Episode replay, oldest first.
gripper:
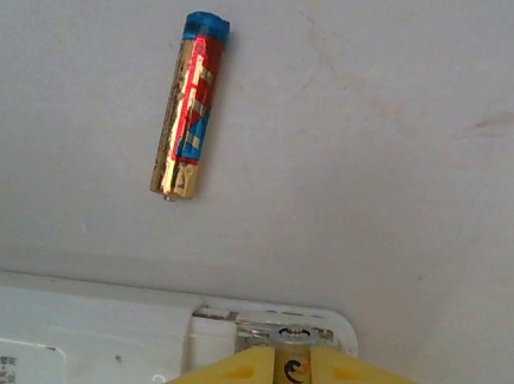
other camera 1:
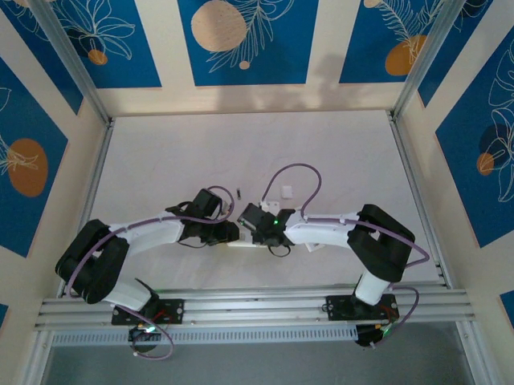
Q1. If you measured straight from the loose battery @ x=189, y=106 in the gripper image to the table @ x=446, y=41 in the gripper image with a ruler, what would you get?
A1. roughly 6.0 centimeters

